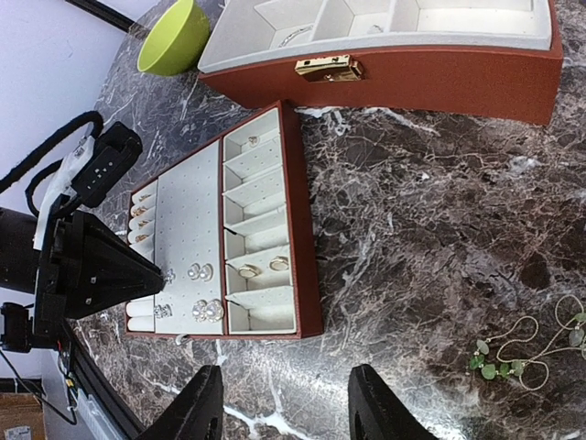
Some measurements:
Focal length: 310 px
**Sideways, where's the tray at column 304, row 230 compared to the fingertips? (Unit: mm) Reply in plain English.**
The lateral offset of the tray at column 304, row 230 from the gripper fingertips is 11 mm right.

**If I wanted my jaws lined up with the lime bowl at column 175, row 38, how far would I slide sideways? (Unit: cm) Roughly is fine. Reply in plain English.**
The side offset from the fingertips to the lime bowl at column 175, row 38 works out to 12 cm left.

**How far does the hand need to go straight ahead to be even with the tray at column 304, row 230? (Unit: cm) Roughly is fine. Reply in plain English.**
Along where the gripper points, the separation between its tips and the tray at column 304, row 230 is 10 cm.

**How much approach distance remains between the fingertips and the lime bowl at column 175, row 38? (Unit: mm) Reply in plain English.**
Looking down the gripper's axis, the fingertips are behind the lime bowl at column 175, row 38 by 283 mm.

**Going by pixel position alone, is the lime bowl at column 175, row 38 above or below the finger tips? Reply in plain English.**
The lime bowl at column 175, row 38 appears above the finger tips in the shot.

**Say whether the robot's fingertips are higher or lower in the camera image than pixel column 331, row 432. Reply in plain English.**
In the camera image, the robot's fingertips appear higher than pixel column 331, row 432.

